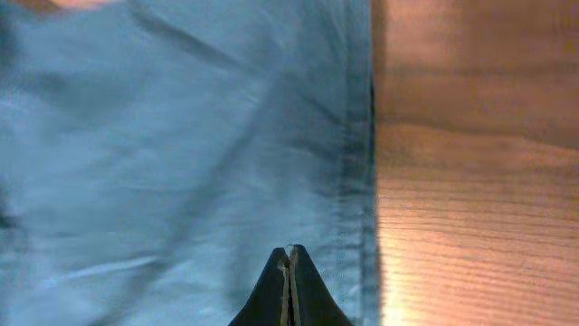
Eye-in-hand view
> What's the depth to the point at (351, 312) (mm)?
That's 156mm.
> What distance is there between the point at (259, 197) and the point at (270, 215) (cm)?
Straight line: 1.2cm.
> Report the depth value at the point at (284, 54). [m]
That's 0.161m.
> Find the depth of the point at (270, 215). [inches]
6.4in from the camera.
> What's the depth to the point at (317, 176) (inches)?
Roughly 6.2in from the viewpoint.
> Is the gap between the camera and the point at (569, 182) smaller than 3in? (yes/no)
No.
